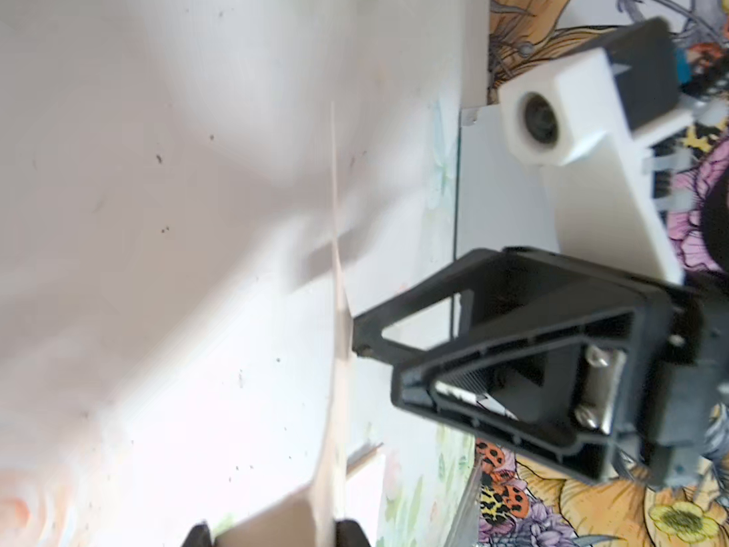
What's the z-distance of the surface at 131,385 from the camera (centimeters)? Looks like 12.9 centimeters.
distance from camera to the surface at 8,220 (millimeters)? It's 94 millimeters away.
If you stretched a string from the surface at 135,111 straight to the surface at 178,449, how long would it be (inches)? I get 4.2 inches.
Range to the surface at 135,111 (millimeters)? The camera is 126 millimeters from the surface at 135,111.
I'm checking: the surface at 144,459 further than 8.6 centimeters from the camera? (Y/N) Y.
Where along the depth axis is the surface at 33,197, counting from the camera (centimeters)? About 10.0 centimeters from the camera.
